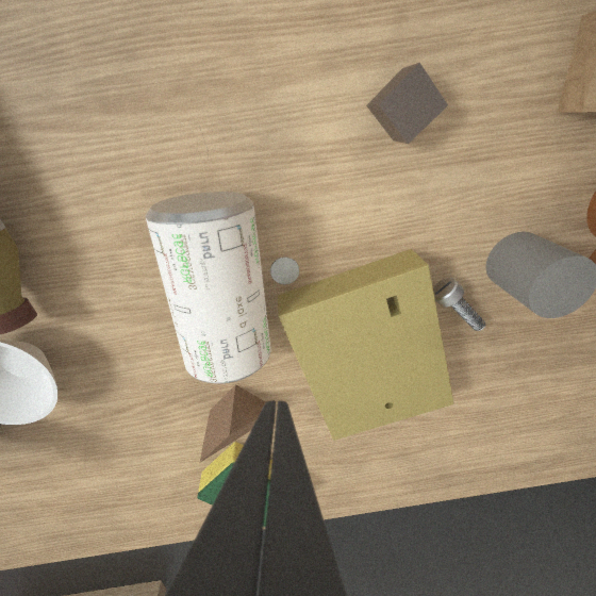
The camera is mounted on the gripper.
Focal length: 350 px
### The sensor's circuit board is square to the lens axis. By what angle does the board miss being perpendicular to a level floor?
62 deg.

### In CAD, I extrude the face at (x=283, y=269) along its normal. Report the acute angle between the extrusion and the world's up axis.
0 deg.

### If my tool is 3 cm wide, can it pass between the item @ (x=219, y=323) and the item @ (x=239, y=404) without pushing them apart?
Yes.

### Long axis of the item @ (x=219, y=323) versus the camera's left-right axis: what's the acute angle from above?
87 deg.

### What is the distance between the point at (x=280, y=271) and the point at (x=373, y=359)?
10 cm.

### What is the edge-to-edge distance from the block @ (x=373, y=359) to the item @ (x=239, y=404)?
5 cm.

